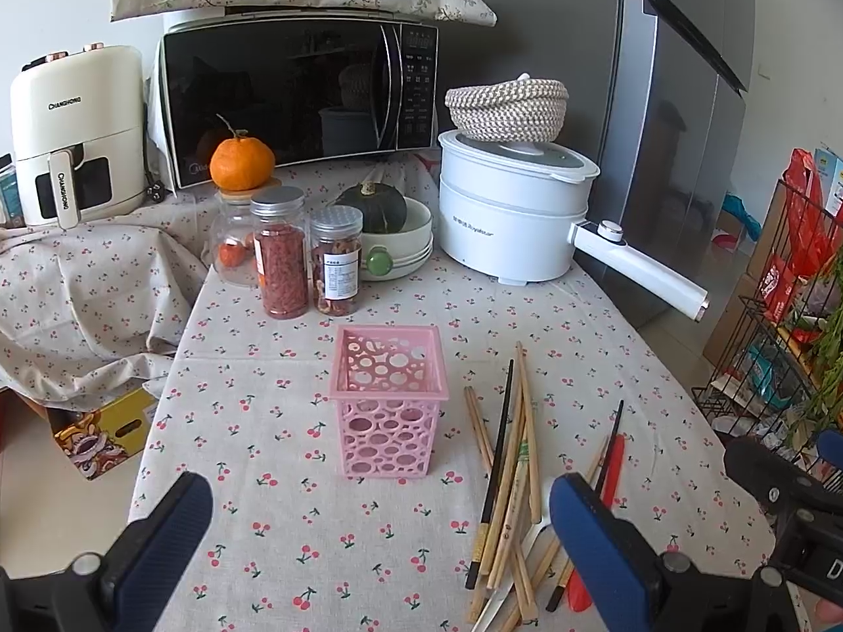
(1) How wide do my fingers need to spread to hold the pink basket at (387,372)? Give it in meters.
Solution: Somewhere near 0.07 meters.
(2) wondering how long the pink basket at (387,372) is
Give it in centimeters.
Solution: Estimated 12 centimeters.
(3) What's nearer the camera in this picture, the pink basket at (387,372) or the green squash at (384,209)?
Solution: I'd say the pink basket.
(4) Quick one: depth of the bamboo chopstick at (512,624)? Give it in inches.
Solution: It's 9 inches away.
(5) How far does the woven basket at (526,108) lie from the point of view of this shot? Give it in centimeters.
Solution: Around 41 centimeters.
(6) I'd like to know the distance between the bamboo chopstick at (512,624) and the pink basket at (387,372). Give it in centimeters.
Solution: ~22 centimeters
